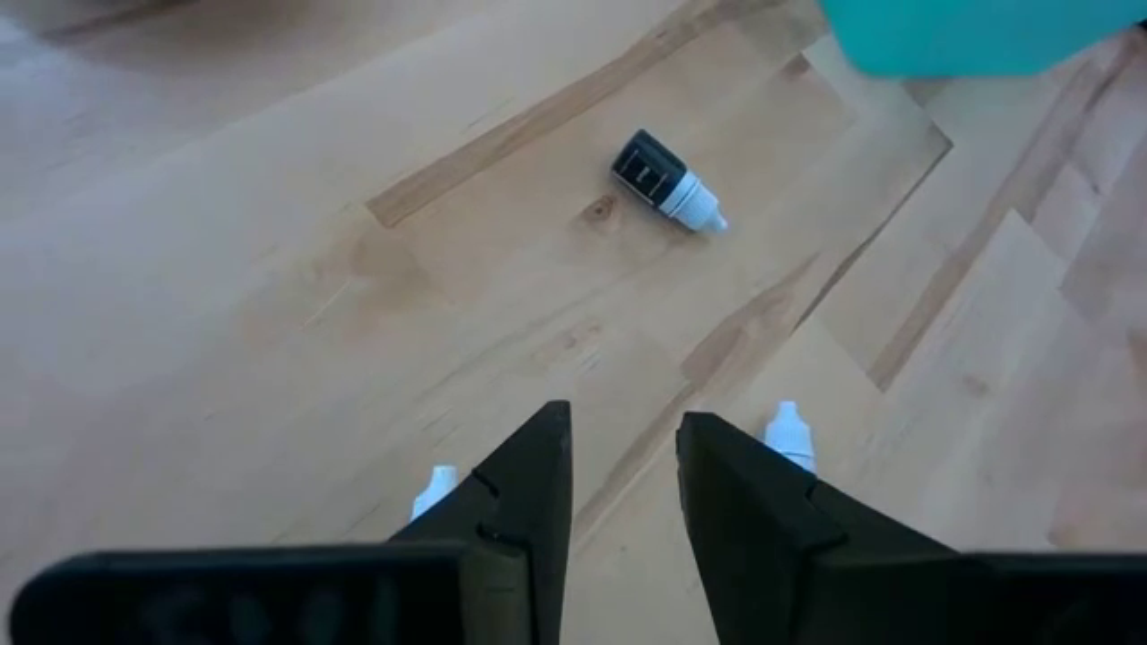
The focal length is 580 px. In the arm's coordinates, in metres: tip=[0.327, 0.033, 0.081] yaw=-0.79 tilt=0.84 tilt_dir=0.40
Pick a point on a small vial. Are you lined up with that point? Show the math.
Small vial: pixel (651, 171)
Going straight down, the gripper lands at: (517, 485)
Offset right in the picture ≈ 0.038 m
Offset up in the picture ≈ 0.110 m
Picture right, in the arm's axes = (cos(yaw), sin(yaw)) = (cos(-0.79), sin(-0.79)) = (0.704, -0.710)
Picture up, in the arm's axes = (-sin(yaw), cos(yaw)) = (0.710, 0.704)
Move = offset right * picture right + offset up * picture up = 0.038 * (0.704, -0.710) + 0.110 * (0.710, 0.704) = (0.105, 0.050) m
Target = tip + move = (0.327, 0.033) + (0.105, 0.050) = (0.432, 0.083) m
Length of the move = sqrt(0.105^2 + 0.050^2) = 0.116 m
Lined up (within 0.02 m)? 0.116 >= 0.02, so no
